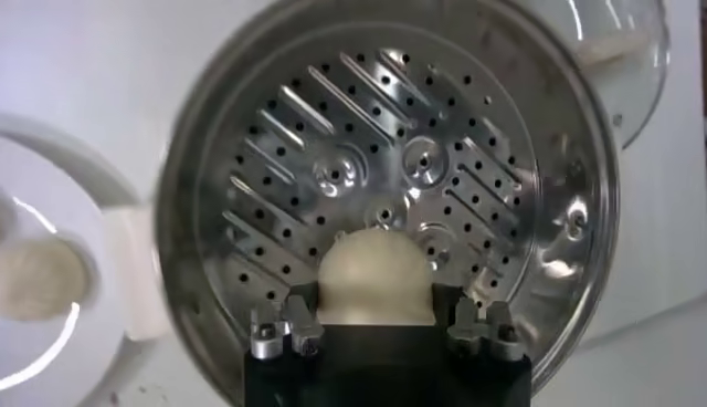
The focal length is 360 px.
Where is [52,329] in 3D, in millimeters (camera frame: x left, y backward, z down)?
(304, -357, 123)

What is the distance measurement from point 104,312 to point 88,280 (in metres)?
0.04

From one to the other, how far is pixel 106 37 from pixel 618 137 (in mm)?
620

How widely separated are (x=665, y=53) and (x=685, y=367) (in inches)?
16.19

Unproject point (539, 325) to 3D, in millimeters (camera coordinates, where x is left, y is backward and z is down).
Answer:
(-133, -262, 88)

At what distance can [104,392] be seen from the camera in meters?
0.39

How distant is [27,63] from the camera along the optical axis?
1.111ft

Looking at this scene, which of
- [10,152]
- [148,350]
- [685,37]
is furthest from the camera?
[685,37]

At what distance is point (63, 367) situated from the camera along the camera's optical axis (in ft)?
1.18

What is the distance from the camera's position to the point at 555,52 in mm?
231

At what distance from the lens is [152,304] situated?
381mm

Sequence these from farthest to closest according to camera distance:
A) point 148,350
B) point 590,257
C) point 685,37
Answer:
point 685,37 > point 148,350 > point 590,257

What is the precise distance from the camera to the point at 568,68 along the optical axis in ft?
0.77

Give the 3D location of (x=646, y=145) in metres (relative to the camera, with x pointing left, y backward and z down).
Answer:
(-0.404, -0.501, -0.083)

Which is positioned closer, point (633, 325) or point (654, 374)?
point (654, 374)

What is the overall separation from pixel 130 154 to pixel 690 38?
721 millimetres

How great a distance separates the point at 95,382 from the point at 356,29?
430 mm

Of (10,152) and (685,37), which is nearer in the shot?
(10,152)

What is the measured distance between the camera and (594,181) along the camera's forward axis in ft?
0.82

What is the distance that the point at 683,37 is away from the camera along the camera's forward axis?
0.49 meters

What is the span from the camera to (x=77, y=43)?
1.135ft

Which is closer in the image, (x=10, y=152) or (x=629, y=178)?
(x=10, y=152)

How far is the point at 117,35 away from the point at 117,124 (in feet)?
0.28
